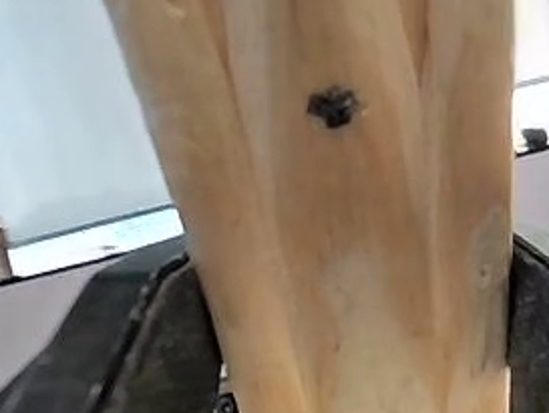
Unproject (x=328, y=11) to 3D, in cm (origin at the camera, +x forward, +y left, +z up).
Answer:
(6.5, -0.6, 2.1)

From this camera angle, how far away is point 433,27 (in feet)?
0.216

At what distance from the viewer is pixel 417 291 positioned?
0.256ft

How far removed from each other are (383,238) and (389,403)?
27mm

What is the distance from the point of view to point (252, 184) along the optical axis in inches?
2.86

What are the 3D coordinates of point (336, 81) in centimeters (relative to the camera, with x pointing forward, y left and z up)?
(6.7, -0.7, 1.4)

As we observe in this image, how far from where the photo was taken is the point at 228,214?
7.4 cm

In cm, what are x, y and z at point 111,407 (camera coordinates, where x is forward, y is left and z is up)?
(6.1, 1.6, -1.9)

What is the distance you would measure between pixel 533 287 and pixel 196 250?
43 mm

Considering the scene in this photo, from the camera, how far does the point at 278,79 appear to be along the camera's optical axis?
0.222 ft

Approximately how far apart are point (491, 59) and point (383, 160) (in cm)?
1.7

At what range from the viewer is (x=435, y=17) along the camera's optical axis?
6.6cm

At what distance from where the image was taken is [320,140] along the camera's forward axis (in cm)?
7.0

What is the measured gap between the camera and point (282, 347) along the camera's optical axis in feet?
0.272

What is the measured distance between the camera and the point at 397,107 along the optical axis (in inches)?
2.69

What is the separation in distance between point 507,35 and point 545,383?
4.1 cm
